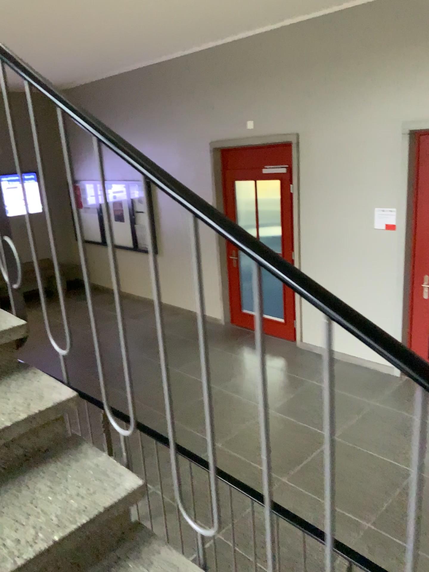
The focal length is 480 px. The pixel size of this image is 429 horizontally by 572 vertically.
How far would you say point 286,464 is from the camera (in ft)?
11.2

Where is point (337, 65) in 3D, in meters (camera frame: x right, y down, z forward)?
(1.20, -2.09, 4.63)

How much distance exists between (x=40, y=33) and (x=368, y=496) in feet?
15.1

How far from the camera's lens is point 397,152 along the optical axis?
4352 millimetres

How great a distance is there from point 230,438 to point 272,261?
3.26 meters

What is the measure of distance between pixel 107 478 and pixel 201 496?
7.49ft

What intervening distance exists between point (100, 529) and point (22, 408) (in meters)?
0.41

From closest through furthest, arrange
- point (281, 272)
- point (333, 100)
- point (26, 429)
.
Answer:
point (281, 272), point (26, 429), point (333, 100)

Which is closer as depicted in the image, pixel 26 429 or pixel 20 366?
pixel 26 429

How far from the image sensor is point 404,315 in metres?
4.66

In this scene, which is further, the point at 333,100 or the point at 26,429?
the point at 333,100

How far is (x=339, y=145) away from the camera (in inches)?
189

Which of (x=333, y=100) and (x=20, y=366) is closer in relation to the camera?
(x=20, y=366)

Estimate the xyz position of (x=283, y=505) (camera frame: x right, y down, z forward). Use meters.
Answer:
(0.43, 1.39, 2.95)

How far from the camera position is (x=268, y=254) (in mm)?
835

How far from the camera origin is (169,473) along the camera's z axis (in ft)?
7.93

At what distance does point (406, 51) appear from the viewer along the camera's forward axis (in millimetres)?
4117

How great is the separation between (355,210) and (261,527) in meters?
3.12

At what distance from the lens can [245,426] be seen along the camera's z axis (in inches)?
153

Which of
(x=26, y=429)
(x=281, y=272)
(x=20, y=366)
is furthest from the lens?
(x=20, y=366)

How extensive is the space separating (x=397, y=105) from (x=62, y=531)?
431 centimetres

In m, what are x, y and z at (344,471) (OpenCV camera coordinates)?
(0.97, 1.42, 3.53)

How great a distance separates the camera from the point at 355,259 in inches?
194
